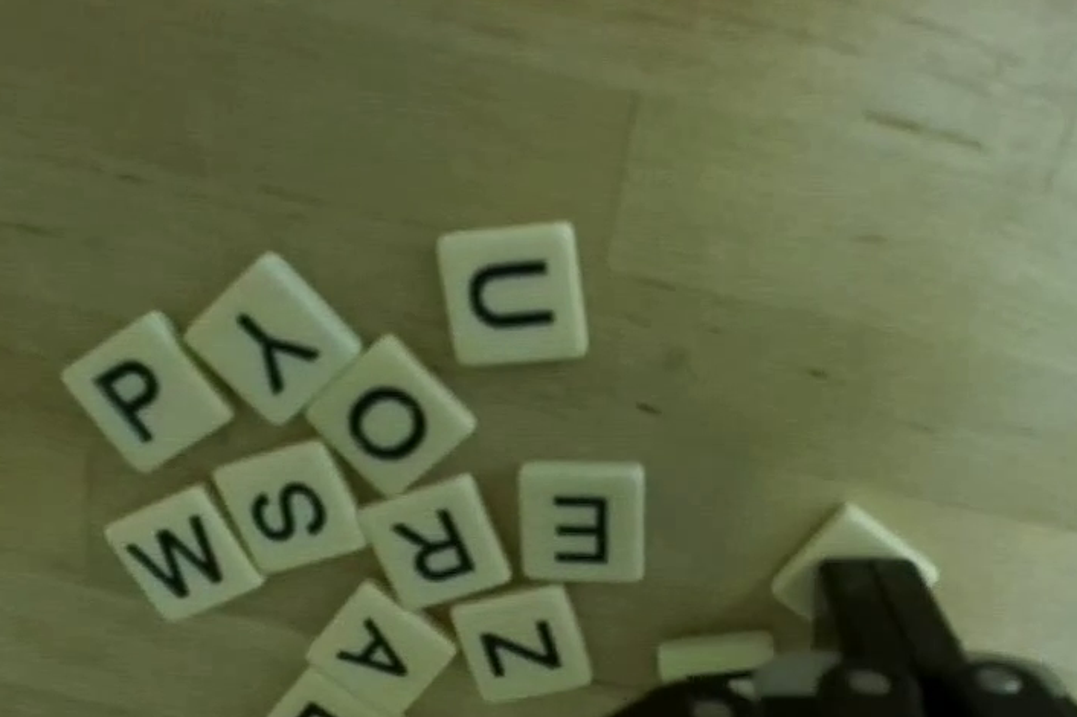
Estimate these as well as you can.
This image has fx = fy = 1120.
I need the pale tile at the lettered tiles. Do I move it left or right in the picture? Format: JSON
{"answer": "left"}
At a 4.6 cm opening, is one of the lettered tiles narrow enough for the gripper fingers? Format: JSON
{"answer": true}
